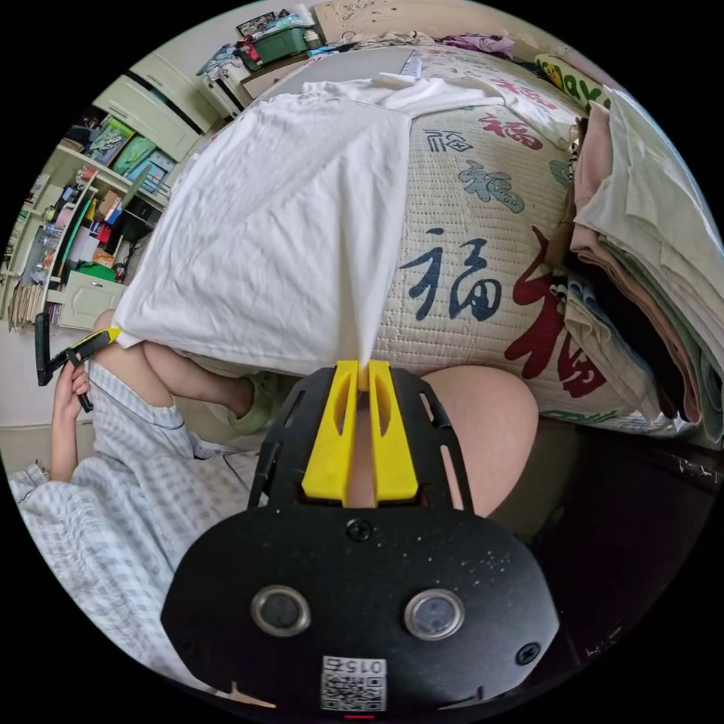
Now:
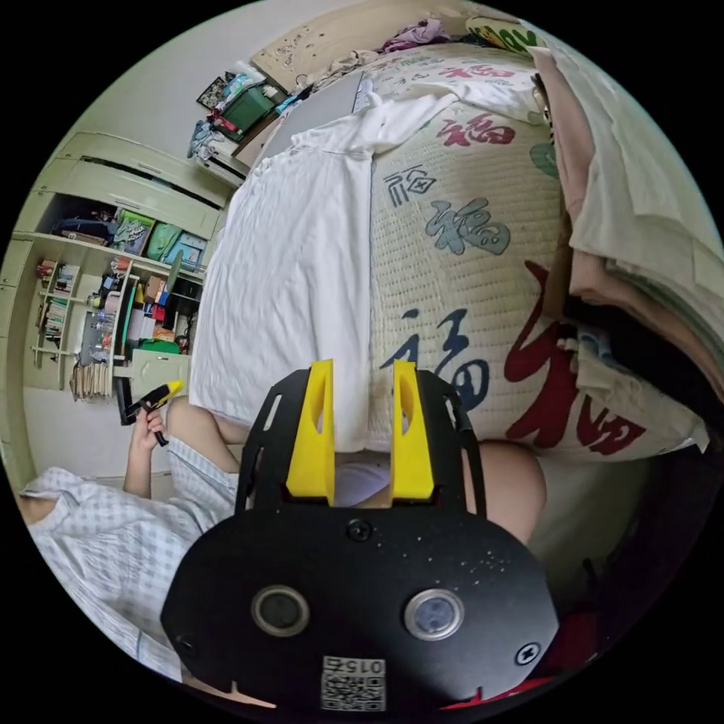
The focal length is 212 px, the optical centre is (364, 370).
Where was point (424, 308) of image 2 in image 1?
[449, 229]
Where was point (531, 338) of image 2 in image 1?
[533, 277]
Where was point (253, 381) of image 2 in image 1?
[227, 273]
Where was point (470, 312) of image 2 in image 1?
[489, 243]
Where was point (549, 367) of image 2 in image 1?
[543, 303]
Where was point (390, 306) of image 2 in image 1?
[414, 221]
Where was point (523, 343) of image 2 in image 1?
[527, 278]
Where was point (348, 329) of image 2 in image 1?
[371, 226]
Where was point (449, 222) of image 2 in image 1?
[480, 177]
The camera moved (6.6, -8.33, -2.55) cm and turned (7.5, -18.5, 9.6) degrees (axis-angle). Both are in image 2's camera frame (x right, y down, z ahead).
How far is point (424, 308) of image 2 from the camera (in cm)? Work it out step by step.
In image 1: (449, 229)
Lens distortion: too large to triangulate
Estimated depth: about 19.7 cm
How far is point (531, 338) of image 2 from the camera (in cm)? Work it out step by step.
In image 1: (533, 277)
Lens distortion: too large to triangulate
Estimated depth: about 14.4 cm
